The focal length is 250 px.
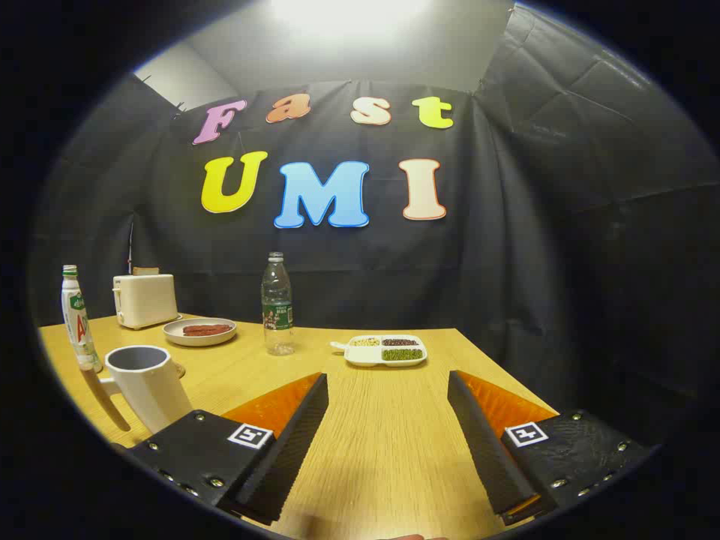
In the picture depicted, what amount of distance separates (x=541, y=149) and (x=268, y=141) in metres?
1.099

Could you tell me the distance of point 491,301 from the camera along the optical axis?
0.740m

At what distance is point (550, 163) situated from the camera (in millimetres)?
613

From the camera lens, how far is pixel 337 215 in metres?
0.838

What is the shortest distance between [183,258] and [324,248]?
1.944 ft

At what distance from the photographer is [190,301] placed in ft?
2.596

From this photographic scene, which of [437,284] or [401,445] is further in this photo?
[437,284]

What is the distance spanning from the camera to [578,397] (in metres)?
0.456

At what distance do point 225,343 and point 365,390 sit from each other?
0.378 meters

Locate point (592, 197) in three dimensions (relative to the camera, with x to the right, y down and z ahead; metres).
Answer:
(0.747, -0.293, 0.497)

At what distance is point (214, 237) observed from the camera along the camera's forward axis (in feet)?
2.680

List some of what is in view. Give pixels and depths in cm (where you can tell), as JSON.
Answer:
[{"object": "white bottle", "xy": [79, 322]}, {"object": "clear bottle", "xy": [277, 304]}, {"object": "toaster", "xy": [145, 298]}, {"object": "cup", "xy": [147, 386]}, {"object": "table", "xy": [385, 449], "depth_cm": 16.5}]

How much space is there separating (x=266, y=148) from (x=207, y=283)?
2.149ft

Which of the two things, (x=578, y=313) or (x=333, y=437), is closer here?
(x=333, y=437)

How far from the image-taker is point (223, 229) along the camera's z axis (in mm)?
821

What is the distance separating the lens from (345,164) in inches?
33.55

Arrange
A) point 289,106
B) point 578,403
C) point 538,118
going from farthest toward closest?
point 289,106
point 538,118
point 578,403

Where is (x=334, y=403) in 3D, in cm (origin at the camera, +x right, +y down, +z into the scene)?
(-3.6, 18.6, 25.9)
